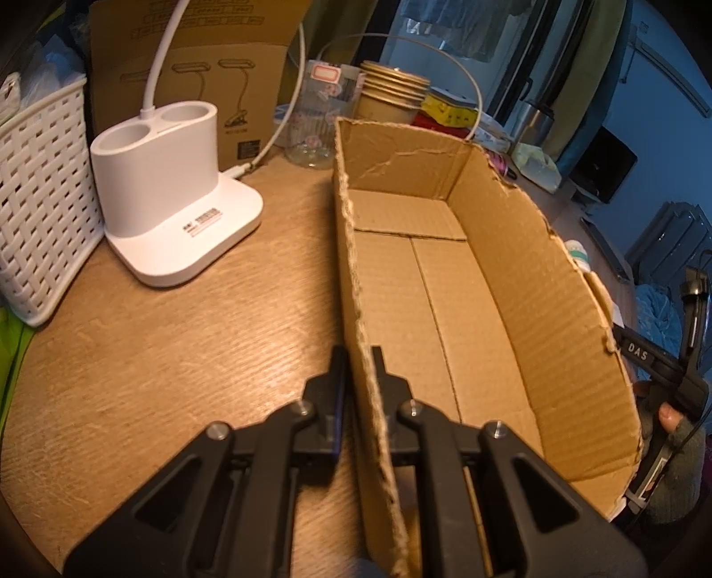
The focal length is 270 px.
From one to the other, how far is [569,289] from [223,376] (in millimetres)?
187

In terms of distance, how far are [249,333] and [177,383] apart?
0.046 meters

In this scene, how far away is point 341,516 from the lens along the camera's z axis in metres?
0.086

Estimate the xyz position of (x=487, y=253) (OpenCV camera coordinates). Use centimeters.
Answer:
(10.2, -2.6, 19.0)

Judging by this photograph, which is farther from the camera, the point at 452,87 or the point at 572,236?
the point at 452,87

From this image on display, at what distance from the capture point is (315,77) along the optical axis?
0.175 metres

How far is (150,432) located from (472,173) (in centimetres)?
28.0

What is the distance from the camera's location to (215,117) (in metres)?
0.136

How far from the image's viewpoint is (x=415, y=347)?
0.479 feet

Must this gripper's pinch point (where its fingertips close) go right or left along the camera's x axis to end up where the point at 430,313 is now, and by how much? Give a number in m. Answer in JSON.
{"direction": "right", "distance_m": 0.046}

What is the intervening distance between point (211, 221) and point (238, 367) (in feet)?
0.308

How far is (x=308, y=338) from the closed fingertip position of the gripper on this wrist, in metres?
0.026

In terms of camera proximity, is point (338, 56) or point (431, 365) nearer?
point (431, 365)

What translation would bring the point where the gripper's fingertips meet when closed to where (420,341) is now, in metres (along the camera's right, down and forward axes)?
(0.038, -0.004, 0.018)

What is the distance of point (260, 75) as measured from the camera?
160 mm

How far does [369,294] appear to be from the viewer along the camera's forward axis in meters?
0.162

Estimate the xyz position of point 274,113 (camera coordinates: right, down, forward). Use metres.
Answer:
(-0.070, -0.152, 0.197)

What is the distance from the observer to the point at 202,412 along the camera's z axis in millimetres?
98

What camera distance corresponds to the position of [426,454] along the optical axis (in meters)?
0.060

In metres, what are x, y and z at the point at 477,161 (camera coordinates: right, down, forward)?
(0.105, -0.107, 0.199)

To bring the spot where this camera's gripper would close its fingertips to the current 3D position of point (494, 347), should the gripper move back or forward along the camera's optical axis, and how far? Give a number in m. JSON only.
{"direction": "forward", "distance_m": 0.025}

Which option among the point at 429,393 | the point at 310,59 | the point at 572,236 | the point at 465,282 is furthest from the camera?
the point at 572,236

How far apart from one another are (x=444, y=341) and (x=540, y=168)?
51.0 cm

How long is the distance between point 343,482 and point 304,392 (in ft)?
0.165

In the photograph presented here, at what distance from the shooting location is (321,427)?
74 millimetres

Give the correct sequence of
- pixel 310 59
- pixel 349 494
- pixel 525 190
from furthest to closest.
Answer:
pixel 525 190
pixel 310 59
pixel 349 494
